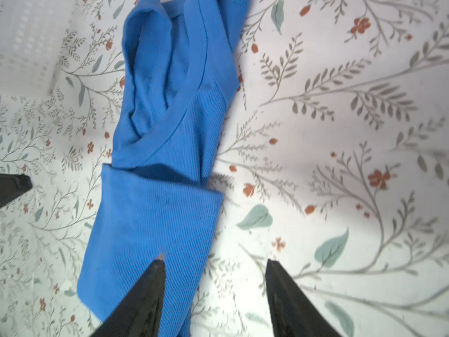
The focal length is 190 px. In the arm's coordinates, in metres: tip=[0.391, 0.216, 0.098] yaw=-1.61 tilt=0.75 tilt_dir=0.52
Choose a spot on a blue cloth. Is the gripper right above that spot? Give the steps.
Blue cloth: pixel (158, 212)
Going straight down, the gripper lands at: (256, 237)
Error right in the image ≈ -0.088 m
Error up in the image ≈ 0.021 m
Image right, in the arm's axes = (cos(yaw), sin(yaw)) = (cos(-1.61), sin(-1.61)) = (-0.039, -0.999)
Image up, in the arm's axes = (-sin(yaw), cos(yaw)) = (0.999, -0.039)
Move = error right × image right + error up × image up = -0.088 × (-0.039, -0.999) + 0.021 × (0.999, -0.039) = (0.024, 0.087) m
New position = tip + move = (0.391, 0.216) + (0.024, 0.087) = (0.415, 0.303) m
Length of the move = √(0.024² + 0.087²) = 0.090 m
Lined up (within 0.02 m)? 0.090 ≥ 0.02, so no
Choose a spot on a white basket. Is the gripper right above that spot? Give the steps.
White basket: pixel (5, 35)
Going straight down, the gripper lands at: (256, 237)
Error right in the image ≈ -0.341 m
Error up in the image ≈ 0.252 m
Image right, in the arm's axes = (cos(yaw), sin(yaw)) = (cos(-1.61), sin(-1.61)) = (-0.039, -0.999)
Image up, in the arm's axes = (-sin(yaw), cos(yaw)) = (0.999, -0.039)
Move = error right × image right + error up × image up = -0.341 × (-0.039, -0.999) + 0.252 × (0.999, -0.039) = (0.265, 0.331) m
New position = tip + move = (0.391, 0.216) + (0.265, 0.331) = (0.656, 0.547) m
Length of the move = √(0.265² + 0.331²) = 0.424 m
Lined up (within 0.02 m)? 0.424 ≥ 0.02, so no
